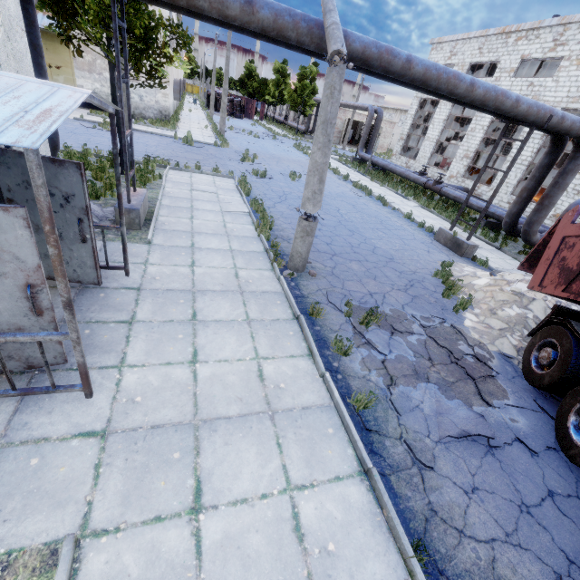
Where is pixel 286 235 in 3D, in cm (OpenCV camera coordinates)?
(-11, -185, 977)

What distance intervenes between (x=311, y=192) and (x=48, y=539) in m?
6.69

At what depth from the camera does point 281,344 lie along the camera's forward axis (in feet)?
17.3

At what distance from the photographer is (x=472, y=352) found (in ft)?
20.4

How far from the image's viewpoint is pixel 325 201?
14.7 metres

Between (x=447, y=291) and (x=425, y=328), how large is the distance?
6.72ft

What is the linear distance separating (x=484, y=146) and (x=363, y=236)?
32.9 m

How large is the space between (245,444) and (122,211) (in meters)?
4.47

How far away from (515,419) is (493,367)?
4.19 ft

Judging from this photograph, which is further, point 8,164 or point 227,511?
point 8,164

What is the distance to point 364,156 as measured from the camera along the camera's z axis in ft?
93.4

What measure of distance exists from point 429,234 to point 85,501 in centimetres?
1462

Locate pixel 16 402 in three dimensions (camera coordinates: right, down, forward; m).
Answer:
(-3.26, 1.35, 3.46)

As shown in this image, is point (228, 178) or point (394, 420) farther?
point (228, 178)

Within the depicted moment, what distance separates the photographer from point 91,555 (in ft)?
8.34

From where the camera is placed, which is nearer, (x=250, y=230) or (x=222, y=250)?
(x=222, y=250)

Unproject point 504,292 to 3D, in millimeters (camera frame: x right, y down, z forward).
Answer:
(5918, 63, 8008)

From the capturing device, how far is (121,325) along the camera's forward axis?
15.9ft

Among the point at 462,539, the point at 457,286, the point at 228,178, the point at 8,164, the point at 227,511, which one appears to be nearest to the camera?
the point at 227,511

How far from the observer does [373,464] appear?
12.4 feet

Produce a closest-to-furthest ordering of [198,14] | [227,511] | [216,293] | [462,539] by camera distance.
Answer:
[227,511] < [462,539] < [216,293] < [198,14]

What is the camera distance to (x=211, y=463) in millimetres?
3367

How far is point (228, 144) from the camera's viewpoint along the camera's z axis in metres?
22.0
